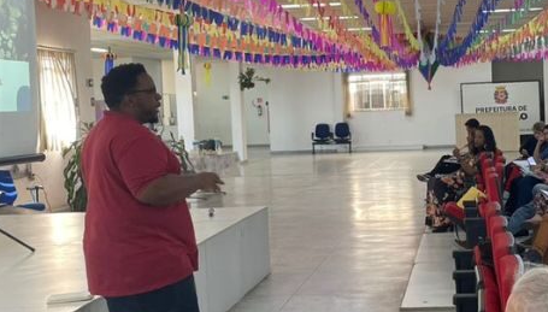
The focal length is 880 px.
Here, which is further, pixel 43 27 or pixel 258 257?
pixel 43 27

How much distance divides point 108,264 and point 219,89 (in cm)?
2925

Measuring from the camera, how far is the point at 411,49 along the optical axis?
2289 centimetres

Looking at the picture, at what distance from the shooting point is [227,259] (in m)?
6.13

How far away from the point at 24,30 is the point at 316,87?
76.3ft

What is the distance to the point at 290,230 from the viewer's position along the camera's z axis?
10.2 m

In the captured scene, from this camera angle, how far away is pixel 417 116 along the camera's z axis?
28.1 metres

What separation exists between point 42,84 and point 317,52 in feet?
35.7

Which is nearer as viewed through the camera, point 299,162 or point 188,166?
point 188,166

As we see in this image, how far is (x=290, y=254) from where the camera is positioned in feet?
27.8

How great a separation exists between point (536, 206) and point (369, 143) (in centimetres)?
2045

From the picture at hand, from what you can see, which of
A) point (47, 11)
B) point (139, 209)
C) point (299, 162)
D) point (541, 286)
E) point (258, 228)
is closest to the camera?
point (541, 286)

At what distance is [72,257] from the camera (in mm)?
5378

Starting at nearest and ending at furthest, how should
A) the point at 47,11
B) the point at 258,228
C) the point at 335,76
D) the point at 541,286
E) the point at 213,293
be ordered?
1. the point at 541,286
2. the point at 213,293
3. the point at 258,228
4. the point at 47,11
5. the point at 335,76

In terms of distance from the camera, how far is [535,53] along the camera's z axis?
23.6 metres

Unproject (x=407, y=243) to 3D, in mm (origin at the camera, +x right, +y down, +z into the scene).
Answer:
(1345, 885, 8779)

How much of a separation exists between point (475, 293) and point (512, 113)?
57.4 feet

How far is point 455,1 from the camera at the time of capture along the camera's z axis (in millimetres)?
16076

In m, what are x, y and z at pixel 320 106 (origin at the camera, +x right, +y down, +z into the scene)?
(1.53, -1.61, 28.65)

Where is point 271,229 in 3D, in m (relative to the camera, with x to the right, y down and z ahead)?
(-0.03, 0.87, 10.41)

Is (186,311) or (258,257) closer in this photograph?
(186,311)

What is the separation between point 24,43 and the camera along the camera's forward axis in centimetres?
560

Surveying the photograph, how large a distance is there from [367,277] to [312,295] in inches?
29.8
